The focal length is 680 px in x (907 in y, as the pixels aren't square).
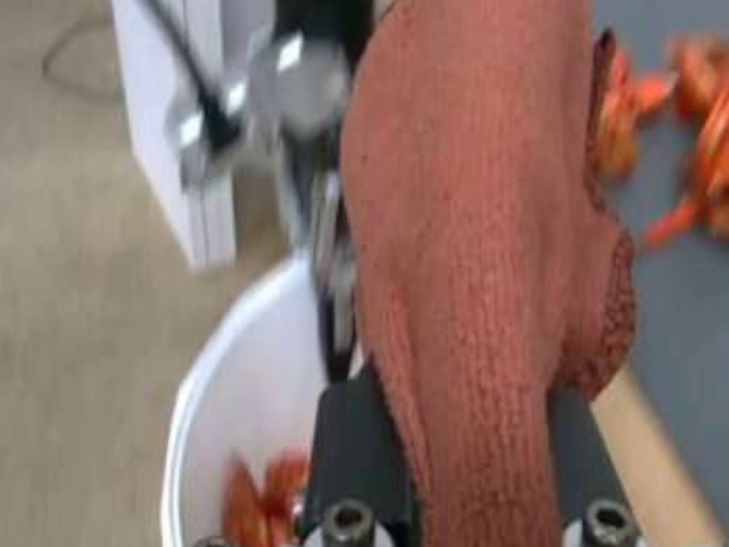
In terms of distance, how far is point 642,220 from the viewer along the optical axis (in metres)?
0.29

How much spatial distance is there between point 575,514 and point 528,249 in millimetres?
32

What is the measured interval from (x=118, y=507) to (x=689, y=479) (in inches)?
39.70

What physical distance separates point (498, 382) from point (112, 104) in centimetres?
183.1

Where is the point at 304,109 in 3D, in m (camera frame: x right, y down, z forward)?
(-0.027, -0.057, 0.327)

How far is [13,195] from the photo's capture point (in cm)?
151.9

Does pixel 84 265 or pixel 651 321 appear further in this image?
pixel 84 265

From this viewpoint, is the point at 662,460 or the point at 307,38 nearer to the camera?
the point at 662,460

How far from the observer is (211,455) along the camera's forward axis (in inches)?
12.90

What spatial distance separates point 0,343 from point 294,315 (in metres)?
1.08

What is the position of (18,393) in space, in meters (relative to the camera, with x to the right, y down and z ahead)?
(-0.598, 0.158, 1.183)

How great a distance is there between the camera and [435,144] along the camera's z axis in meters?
0.12

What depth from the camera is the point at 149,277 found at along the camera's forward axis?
138.3 cm

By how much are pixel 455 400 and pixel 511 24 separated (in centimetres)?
6.1

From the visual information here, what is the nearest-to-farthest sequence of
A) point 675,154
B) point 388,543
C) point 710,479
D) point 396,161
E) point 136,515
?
point 388,543 < point 396,161 < point 710,479 < point 675,154 < point 136,515

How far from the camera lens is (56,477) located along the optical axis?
42.78 inches

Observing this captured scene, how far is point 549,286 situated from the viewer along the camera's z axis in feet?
0.38

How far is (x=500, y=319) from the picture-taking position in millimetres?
101

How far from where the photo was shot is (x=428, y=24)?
5.54 inches

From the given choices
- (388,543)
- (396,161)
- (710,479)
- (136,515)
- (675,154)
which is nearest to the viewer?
(388,543)

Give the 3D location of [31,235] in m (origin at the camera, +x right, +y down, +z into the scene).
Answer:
(-0.691, -0.057, 1.440)

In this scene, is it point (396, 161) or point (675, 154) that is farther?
point (675, 154)
